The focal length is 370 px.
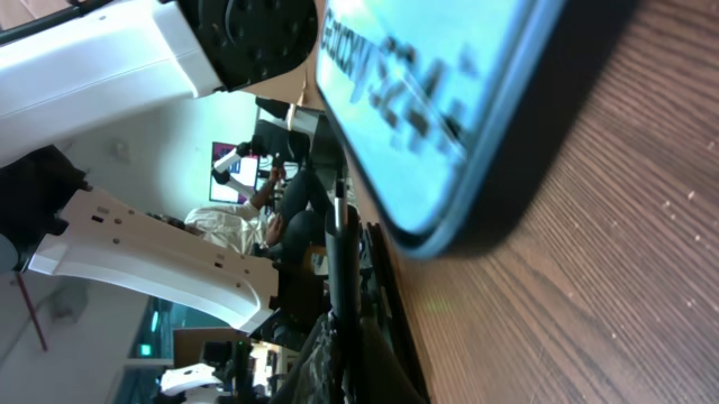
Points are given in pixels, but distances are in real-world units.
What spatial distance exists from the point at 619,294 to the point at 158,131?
4.383 metres

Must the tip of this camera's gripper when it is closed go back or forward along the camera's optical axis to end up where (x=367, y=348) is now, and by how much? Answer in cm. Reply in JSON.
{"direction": "back", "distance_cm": 2.1}

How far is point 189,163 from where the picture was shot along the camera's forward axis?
3.933 metres

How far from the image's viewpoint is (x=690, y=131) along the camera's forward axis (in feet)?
0.565

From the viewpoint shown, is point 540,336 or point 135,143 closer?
point 540,336

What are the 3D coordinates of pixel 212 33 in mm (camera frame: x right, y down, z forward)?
(-74, -86, 187)

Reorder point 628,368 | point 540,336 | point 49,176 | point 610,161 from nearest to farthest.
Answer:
point 628,368
point 610,161
point 540,336
point 49,176

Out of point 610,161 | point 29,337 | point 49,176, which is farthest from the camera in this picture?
point 29,337

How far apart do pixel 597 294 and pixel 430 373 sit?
205 mm

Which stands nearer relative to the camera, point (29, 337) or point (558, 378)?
point (558, 378)

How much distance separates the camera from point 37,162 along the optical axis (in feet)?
0.883

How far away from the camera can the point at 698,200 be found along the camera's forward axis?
0.165 meters

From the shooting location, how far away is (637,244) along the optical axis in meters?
0.188

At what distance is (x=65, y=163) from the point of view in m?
0.289

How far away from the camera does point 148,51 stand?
196mm

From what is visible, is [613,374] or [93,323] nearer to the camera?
[613,374]

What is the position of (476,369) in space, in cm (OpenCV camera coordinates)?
(9.8, 13.8, 29.5)

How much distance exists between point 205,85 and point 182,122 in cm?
413.1

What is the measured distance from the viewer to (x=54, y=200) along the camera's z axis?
0.892 feet

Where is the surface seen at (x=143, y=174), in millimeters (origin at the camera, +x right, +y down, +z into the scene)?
(-2314, -280, 3934)

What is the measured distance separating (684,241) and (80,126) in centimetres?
33.3

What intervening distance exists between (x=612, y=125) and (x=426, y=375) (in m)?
0.284

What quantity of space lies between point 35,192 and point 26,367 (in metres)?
4.518

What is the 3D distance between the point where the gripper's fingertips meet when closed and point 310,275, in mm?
334

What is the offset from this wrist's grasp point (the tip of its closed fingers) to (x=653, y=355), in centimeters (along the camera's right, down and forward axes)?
(14.3, 4.0, 7.9)

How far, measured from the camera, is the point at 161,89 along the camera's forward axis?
21.0 cm

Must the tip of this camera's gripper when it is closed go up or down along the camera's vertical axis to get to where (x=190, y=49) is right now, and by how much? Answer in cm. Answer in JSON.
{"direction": "up", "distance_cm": 11.5}
